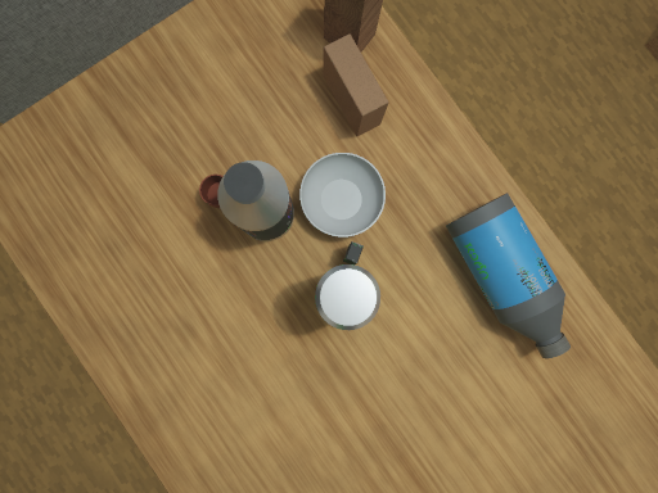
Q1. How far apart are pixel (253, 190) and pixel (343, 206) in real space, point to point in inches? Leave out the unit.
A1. 6.9

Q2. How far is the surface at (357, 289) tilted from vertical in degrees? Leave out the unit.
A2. 90

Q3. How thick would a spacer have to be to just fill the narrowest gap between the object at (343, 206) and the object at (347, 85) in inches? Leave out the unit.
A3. 1.1

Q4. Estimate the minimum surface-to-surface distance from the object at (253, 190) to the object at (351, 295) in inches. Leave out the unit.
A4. 2.5

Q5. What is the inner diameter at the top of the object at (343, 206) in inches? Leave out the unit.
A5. 3.4

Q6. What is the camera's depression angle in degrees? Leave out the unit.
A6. 85

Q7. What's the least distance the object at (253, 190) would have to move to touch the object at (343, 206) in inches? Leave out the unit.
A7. 0.3

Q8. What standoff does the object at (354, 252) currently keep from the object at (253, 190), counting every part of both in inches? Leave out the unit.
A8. 2.6

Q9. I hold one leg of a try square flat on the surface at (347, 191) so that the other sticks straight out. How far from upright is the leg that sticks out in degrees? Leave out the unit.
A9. 0

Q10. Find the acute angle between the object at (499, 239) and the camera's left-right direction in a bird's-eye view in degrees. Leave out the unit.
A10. 62

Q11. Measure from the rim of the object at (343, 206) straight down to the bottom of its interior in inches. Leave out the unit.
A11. 1.1

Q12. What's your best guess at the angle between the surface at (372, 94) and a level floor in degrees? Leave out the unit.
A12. 0

